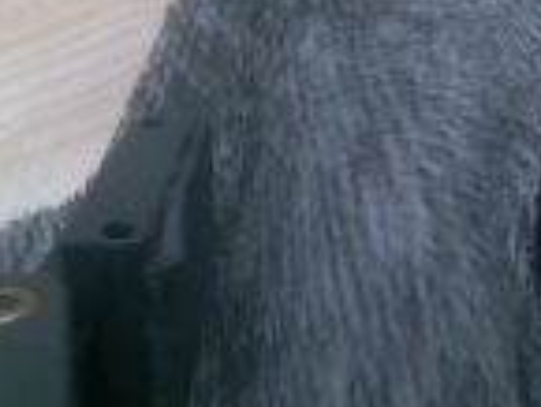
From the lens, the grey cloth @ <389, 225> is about 3.6 inches away.
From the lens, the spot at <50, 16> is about 6.0 inches away.
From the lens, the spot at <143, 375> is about 2.7 inches away.
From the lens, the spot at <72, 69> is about 5.9 inches away.
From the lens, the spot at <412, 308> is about 3.5 inches away.
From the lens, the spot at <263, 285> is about 3.5 inches away.
